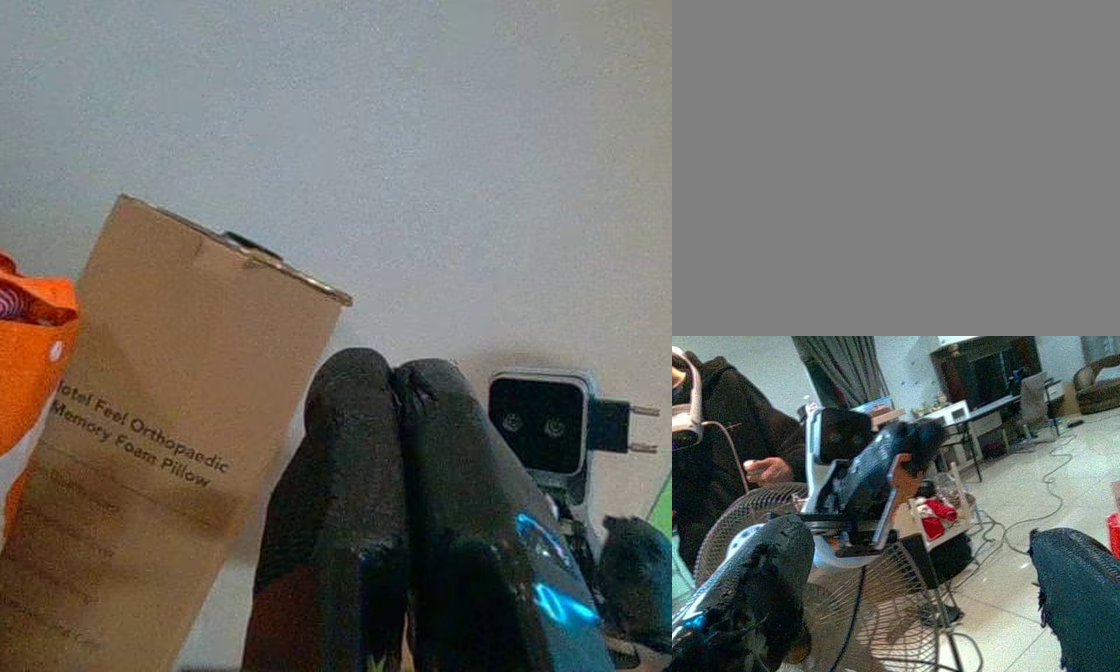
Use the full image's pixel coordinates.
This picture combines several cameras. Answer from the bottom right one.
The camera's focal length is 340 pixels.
Could you estimate how far pixel x=867, y=481 is from the camera?

Approximately 181 millimetres.

Pixel x=851, y=510 is how far from the camera?

Approximately 201 millimetres.

what depth is pixel x=834, y=623 at

Approximately 539 millimetres.

Determine whether pixel x=769, y=443 or pixel x=817, y=502 is closer to the camera.

Pixel x=817, y=502.

What distance separates pixel x=845, y=445 from the camera?

Approximately 247 millimetres.

How much distance lies between pixel x=834, y=623 and pixel x=817, y=502, point to point?

Approximately 363 millimetres.

From the camera, how far is pixel x=692, y=520?

Approximately 842 millimetres.

